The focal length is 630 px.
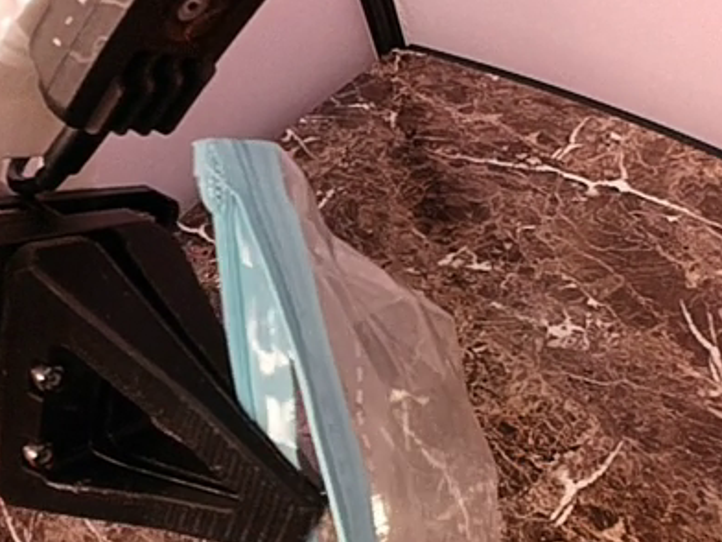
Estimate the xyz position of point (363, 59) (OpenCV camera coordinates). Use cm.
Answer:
(0.4, -27.5, 79.5)

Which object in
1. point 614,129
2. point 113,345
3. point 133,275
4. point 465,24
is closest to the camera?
point 113,345

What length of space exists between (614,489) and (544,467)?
48mm

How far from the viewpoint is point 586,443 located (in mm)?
381

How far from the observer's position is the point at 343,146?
647mm

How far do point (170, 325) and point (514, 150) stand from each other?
0.499 meters

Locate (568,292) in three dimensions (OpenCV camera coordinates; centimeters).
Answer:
(15.6, 1.5, 46.0)

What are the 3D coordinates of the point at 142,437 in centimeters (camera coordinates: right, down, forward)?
(-5.2, 3.9, 13.9)

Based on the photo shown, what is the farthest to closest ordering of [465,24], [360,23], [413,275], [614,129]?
[360,23], [465,24], [614,129], [413,275]

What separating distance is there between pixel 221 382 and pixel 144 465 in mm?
31

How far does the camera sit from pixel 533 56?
2.128ft

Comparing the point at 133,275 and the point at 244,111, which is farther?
the point at 244,111

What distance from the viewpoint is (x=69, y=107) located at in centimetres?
11.0

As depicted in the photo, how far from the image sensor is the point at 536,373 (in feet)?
1.391

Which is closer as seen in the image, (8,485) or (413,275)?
(8,485)

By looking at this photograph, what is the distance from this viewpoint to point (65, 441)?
13.1 centimetres

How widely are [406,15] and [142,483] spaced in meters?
0.739

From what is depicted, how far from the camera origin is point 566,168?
545mm

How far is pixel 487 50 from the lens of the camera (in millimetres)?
696

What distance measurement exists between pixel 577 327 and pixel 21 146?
0.395 m

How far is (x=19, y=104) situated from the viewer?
0.123 metres

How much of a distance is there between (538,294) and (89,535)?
0.395m
